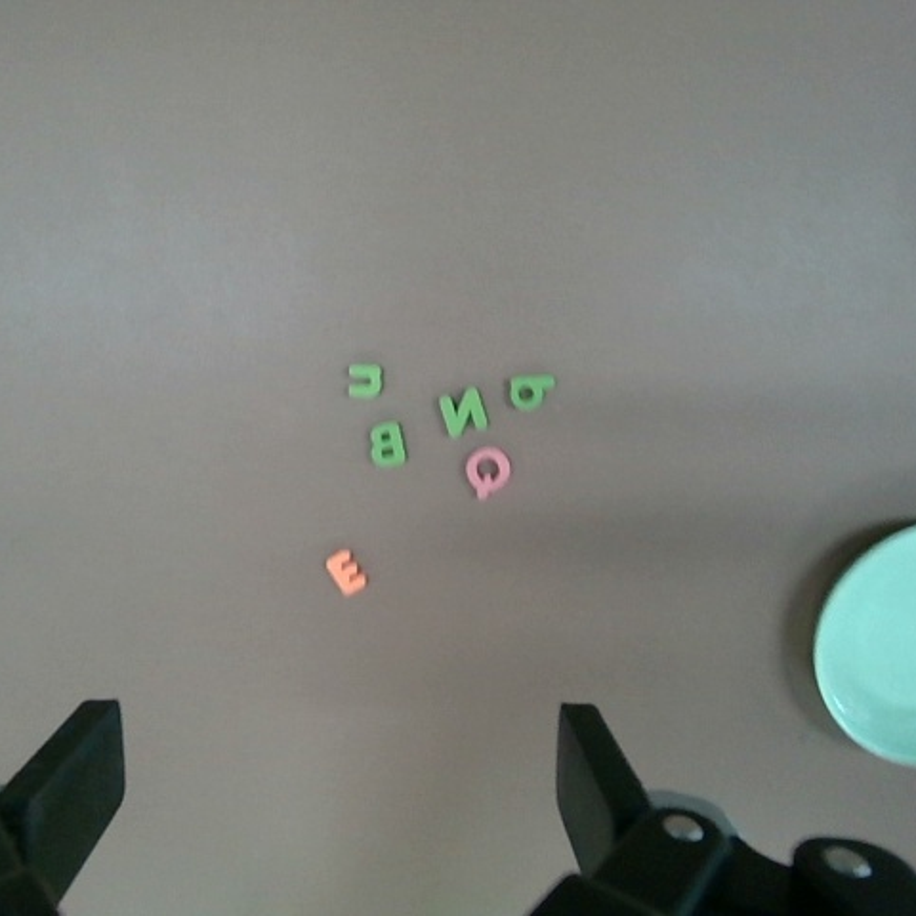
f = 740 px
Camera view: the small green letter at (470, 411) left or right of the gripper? Easy: right.
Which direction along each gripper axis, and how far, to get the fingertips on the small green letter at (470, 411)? The gripper should go 0.073 m to the right, 0.069 m up and 0.401 m forward.
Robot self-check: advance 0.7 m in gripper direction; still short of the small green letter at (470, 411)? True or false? false
